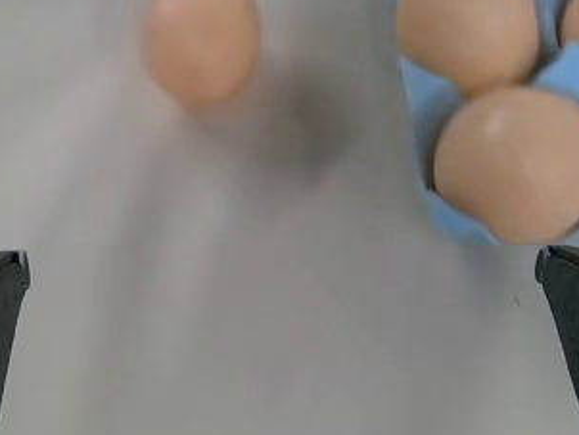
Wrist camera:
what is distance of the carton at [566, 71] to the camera 0.207 m
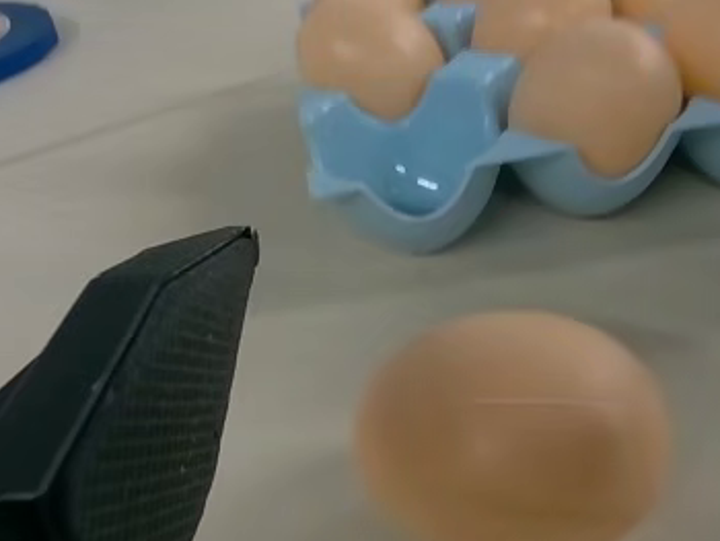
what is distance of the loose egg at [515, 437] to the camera 0.119 m
